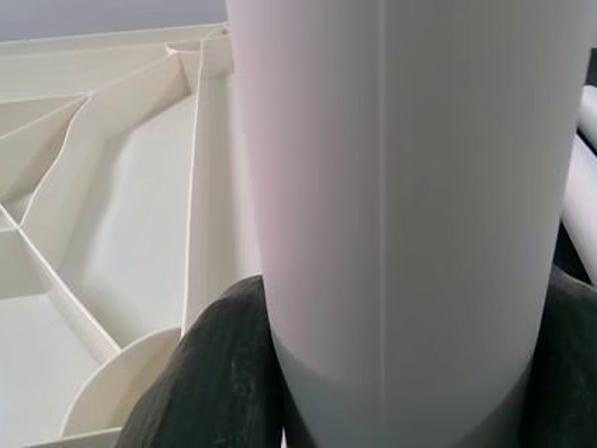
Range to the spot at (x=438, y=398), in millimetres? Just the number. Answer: 62
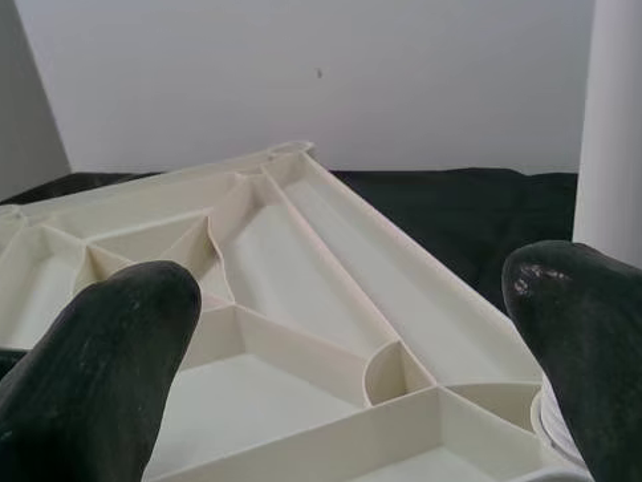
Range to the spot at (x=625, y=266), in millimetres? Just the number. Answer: 80
